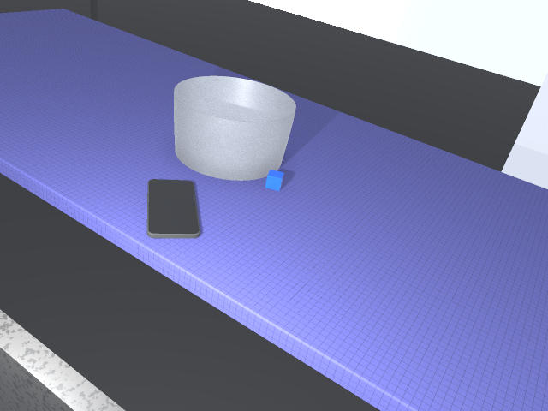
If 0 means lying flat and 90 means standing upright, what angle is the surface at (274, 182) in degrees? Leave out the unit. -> 89
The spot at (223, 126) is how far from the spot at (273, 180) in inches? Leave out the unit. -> 4.9
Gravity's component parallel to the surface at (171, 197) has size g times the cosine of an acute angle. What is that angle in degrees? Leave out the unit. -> 90
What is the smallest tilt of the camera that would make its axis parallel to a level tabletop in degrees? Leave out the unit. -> 32
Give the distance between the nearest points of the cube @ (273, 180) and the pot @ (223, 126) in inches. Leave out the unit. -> 0.5
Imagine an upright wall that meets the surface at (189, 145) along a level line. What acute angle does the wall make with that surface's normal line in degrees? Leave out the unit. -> 85
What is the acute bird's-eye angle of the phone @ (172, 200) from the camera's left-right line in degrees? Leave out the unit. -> 78
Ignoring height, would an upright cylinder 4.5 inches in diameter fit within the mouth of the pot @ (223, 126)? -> Yes
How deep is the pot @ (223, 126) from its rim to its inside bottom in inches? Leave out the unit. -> 4.3
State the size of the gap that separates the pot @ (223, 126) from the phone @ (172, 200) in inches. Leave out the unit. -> 1.7
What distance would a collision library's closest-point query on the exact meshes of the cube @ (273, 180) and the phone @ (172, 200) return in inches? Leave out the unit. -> 4.8
